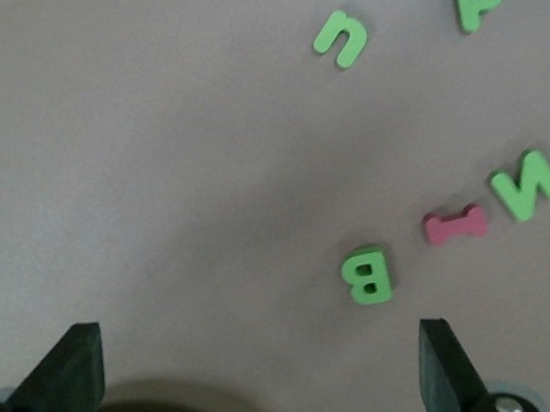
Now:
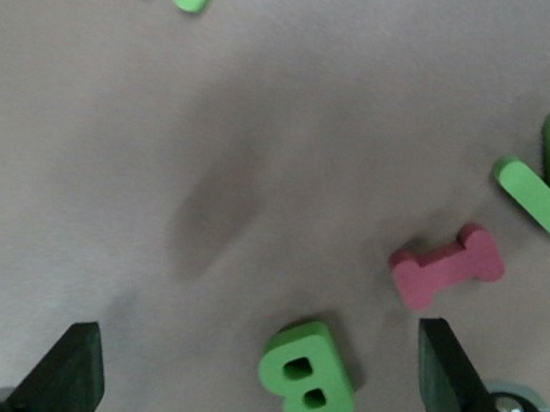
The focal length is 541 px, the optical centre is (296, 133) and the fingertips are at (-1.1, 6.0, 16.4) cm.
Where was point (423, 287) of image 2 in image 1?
[441, 234]
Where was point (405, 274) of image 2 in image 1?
[432, 226]
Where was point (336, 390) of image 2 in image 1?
[383, 285]
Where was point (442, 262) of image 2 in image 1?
[453, 222]
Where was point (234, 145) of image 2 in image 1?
[351, 141]
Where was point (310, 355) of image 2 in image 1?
[372, 263]
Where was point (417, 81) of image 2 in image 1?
[455, 123]
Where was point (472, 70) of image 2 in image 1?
[486, 121]
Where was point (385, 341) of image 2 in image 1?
[415, 261]
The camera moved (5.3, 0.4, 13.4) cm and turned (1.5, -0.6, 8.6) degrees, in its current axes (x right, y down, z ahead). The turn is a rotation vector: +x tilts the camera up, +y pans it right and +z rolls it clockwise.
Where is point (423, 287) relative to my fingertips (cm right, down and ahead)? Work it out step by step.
Match in image 1: (441, 234)
Lens distortion: small
With the camera's turn undone = (441, 234) rotated by (-1.5, 0.6, -8.6) degrees = (462, 226)
Shift in y = 226 − 287 = -61 px
Pixels from centre = 226 − 133 = 93 px
Depth = (focal length × move down − pixels from centre × move ahead) / shift = (541 × 0.4 − 93 × 13.4) / (-61) = (216.4 − 1246.2) / (-61) = -1029.8 / (-61) = 16.9 cm
Right of the camera = (x − centre x) × depth / focal length = (423 − 296) × 16.9 / 541 = 4.0 cm
Down from the camera = (y − centre y) × depth / focal length = (287 − 133) × 16.9 / 541 = 4.8 cm
From the fingertips = (right, down, depth) − fingertips = (4.0, 4.8, 16.9) − (-1.1, 6.0, 16.4) = (5.1, -1.2, 0.5) cm
Between the fingers? no
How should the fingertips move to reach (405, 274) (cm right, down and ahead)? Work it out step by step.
Match in image 1: (432, 226)
Lens distortion: small
With the camera's turn undone = (432, 226) rotated by (-1.5, 0.6, -8.6) degrees = (452, 219)
Shift in y = 219 − 274 = -55 px
Pixels from centre = 219 − 133 = 86 px
Depth = (focal length × move down − pixels from centre × move ahead) / shift = (541 × 0.4 − 86 × 13.4) / (-55) = (216.4 − 1152.4) / (-55) = -936 / (-55) = 17.0 cm
Right of the camera = (x − centre x) × depth / focal length = (405 − 296) × 17.0 / 541 = 3.4 cm
Down from the camera = (y − centre y) × depth / focal length = (274 − 133) × 17.0 / 541 = 4.4 cm
From the fingertips = (right, down, depth) − fingertips = (3.4, 4.4, 17.0) − (-1.1, 6.0, 16.4) = (4.5, -1.6, 0.6) cm
Between the fingers? maybe
